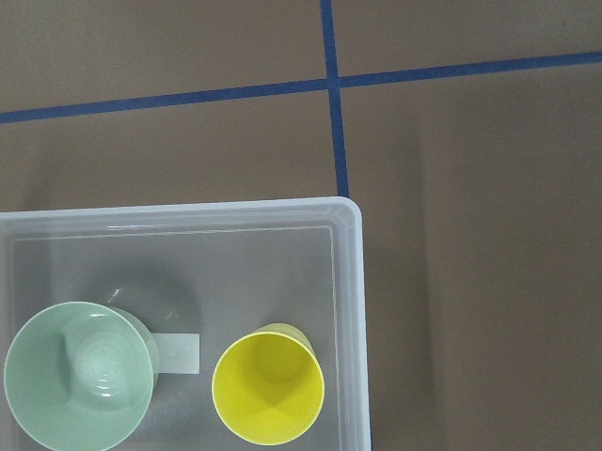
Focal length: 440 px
Operator: Is the mint-green bowl located at [80, 376] more distant from the camera than 600 millimeters?
Robot: No.
Operator: Depth estimate for the yellow cup located at [267, 387], please. No need to be exact.
Robot: 362 millimeters.
Operator: 900 millimeters: is the white label located at [176, 352] farther than that from the camera?
Robot: No.
Operator: From this vantage point, how far off is the spot at [312, 323]? No need to be exact.
Robot: 379 millimeters.
Operator: Is it more than 190 millimeters from the camera to the spot at [543, 314]?
Robot: Yes.
